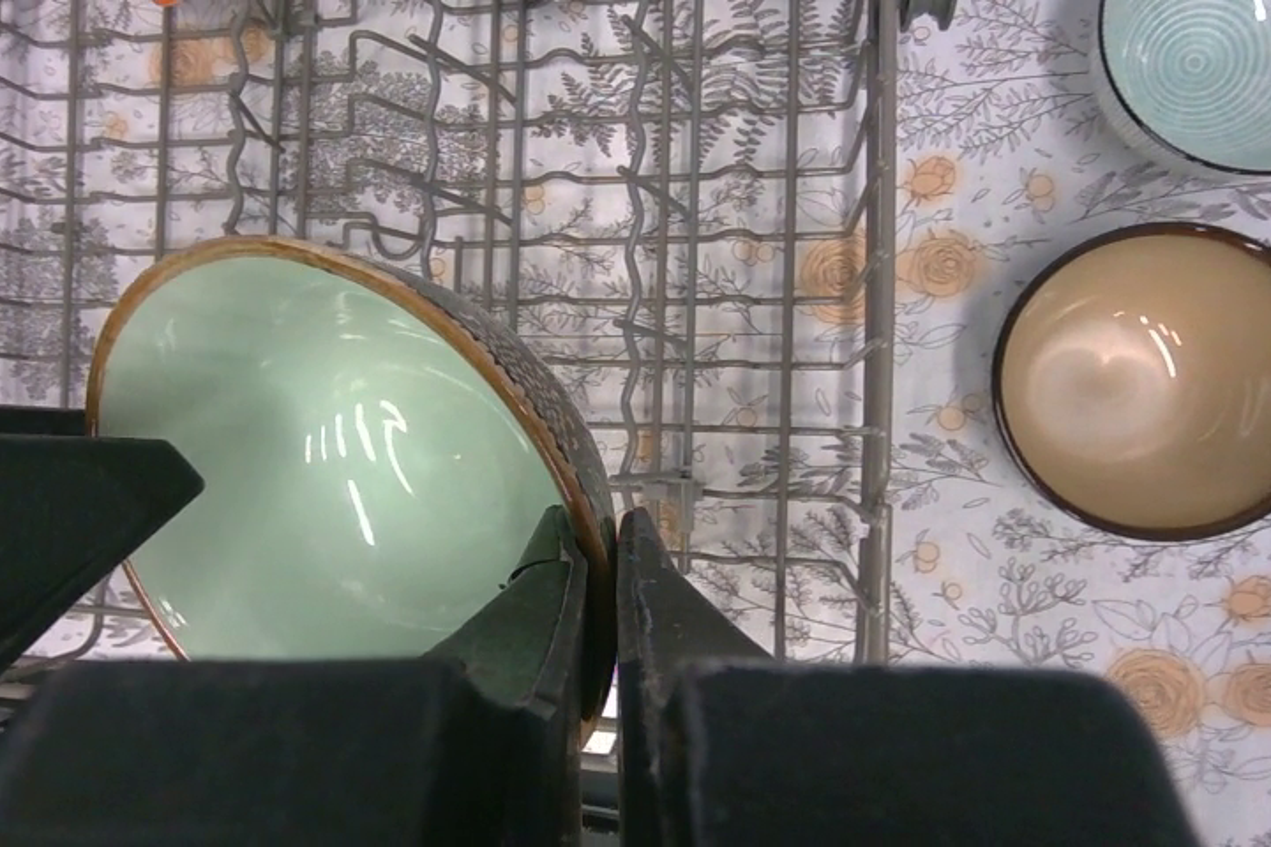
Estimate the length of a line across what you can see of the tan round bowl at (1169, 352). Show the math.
Real span ≈ 11.1 cm
Opposite edges: (1169, 224), (1169, 539)
Span in the image = 539 − 224 = 315 px
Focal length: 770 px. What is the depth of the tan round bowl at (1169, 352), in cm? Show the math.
Depth = focal length × real span / span in the image = 770 × 11.1 / 315 = 27.1 cm
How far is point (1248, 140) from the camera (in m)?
0.292
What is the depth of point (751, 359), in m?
0.351
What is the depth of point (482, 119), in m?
0.375
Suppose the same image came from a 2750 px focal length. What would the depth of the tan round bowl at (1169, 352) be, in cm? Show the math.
Depth = focal length × real span / span in the image = 2750 × 11.1 / 315 = 96.9 cm
